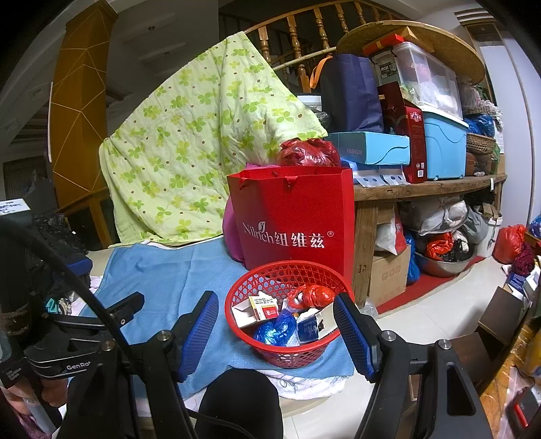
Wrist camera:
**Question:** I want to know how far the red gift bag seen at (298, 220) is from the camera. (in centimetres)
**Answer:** 46.2

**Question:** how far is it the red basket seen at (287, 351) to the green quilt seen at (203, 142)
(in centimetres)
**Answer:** 124.9

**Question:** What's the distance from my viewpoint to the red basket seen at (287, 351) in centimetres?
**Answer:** 27.1

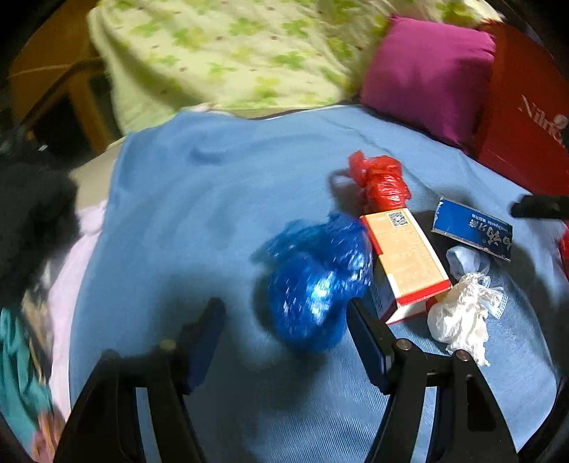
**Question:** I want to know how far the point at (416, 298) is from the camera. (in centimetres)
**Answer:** 11.7

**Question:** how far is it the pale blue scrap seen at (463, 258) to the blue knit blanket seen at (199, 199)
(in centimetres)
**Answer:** 32.7

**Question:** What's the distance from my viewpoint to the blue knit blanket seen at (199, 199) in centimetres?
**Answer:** 30.1

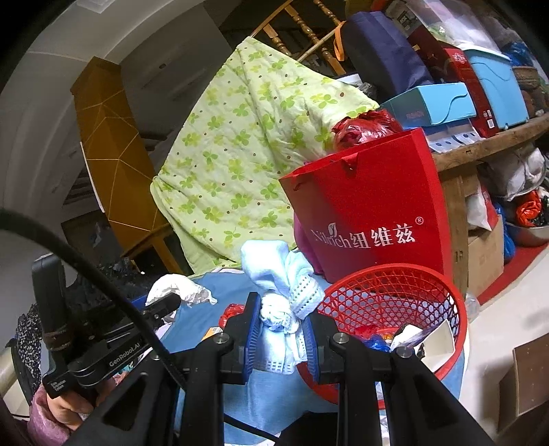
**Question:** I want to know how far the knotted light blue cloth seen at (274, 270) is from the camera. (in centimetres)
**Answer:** 11.0

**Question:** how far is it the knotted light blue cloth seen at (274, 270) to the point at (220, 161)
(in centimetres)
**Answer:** 126.5

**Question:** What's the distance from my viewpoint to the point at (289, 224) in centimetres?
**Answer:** 114.4

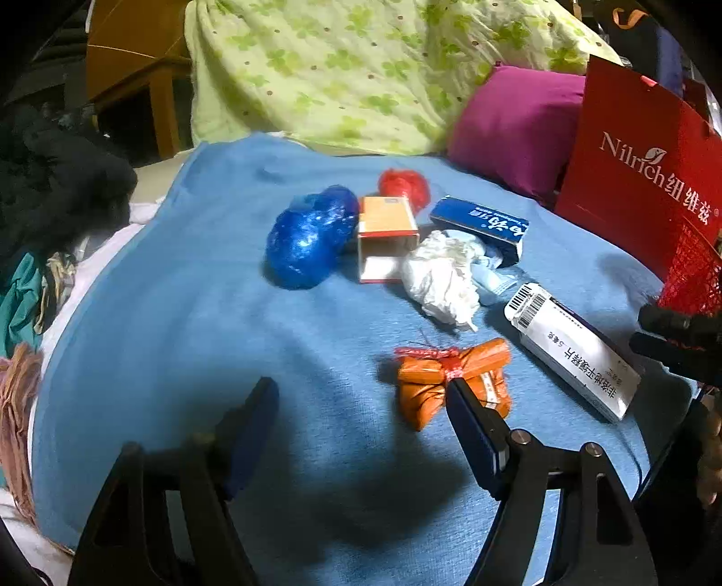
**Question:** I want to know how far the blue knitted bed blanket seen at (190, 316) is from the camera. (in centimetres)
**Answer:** 20.5

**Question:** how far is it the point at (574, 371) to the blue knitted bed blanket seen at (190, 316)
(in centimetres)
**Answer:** 29.9

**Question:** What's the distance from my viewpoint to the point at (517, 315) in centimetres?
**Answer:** 17.4

